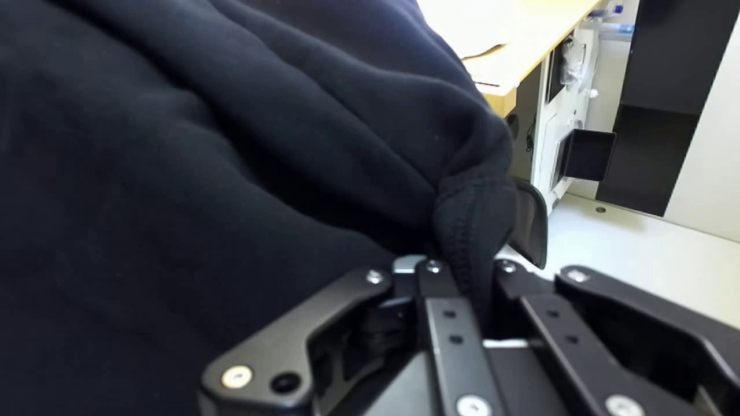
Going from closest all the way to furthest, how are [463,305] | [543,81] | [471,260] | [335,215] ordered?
[463,305]
[471,260]
[335,215]
[543,81]

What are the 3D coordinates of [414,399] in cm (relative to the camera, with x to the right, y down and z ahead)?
(0.8, 3.7, 8.1)

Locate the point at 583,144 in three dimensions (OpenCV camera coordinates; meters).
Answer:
(1.100, -0.337, 2.215)

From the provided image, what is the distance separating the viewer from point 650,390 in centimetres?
7.3

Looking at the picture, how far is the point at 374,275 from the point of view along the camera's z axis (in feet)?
0.40

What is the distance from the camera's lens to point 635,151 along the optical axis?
2170 mm

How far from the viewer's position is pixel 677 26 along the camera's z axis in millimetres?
1753

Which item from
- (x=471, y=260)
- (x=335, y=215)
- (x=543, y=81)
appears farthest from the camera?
(x=543, y=81)

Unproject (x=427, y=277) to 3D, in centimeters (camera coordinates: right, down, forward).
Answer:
(1.6, 2.0, 12.4)

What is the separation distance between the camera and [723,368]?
0.293 ft

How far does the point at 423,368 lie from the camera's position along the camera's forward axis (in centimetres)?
8.8

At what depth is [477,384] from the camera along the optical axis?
74 mm

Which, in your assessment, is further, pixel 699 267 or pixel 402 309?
pixel 699 267

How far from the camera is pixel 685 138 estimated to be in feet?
6.53

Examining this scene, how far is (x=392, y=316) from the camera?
4.73 inches

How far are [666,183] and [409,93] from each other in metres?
2.51

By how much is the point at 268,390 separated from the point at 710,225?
8.979ft

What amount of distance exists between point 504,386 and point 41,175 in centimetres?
15.9

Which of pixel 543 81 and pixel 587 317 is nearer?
pixel 587 317

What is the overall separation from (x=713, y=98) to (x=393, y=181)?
2.29 metres

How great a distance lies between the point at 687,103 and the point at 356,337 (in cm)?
233.5

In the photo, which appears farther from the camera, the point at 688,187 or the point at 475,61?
the point at 688,187

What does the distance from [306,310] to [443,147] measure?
2.98 inches
